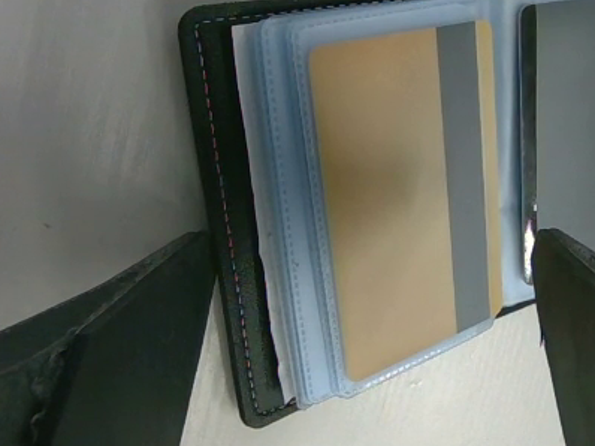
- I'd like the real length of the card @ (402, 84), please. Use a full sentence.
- In the real world, the longest dimension of the card @ (402, 84) is about 3.3 inches.
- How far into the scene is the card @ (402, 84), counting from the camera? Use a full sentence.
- Along the camera's viewing axis, the card @ (402, 84) is 6.1 inches out.
